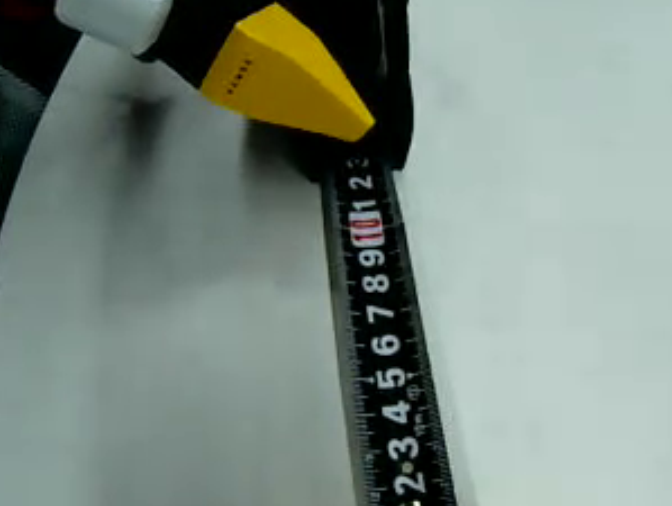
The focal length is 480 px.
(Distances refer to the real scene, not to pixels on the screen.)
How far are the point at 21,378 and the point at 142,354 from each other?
0.214 ft

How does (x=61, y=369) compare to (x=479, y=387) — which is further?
(x=61, y=369)

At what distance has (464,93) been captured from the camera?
18.1 cm

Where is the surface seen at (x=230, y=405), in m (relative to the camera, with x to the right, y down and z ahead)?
(-0.034, 0.047, 0.142)

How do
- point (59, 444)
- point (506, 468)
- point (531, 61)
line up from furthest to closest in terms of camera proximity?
point (531, 61) > point (59, 444) > point (506, 468)

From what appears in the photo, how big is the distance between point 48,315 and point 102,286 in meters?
0.03

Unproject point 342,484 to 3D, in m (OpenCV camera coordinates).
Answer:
(0.000, 0.066, 0.125)

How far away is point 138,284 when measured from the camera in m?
0.17

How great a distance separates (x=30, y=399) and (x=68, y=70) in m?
0.20

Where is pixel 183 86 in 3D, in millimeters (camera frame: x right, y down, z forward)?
(-77, -81, 217)

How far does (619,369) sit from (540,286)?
0.04 metres

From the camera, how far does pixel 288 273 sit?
15.8cm

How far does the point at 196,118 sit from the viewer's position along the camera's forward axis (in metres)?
0.20

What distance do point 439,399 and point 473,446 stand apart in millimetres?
17

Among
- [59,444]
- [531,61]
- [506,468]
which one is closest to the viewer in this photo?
[506,468]

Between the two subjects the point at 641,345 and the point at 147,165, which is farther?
the point at 147,165

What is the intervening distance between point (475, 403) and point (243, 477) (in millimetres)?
73

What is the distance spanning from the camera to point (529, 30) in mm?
193

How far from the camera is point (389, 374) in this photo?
0.393 feet

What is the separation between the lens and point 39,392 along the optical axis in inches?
6.18

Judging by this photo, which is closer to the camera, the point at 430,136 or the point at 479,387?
the point at 479,387

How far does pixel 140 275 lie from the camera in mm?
171

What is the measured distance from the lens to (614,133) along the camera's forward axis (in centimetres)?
16.1
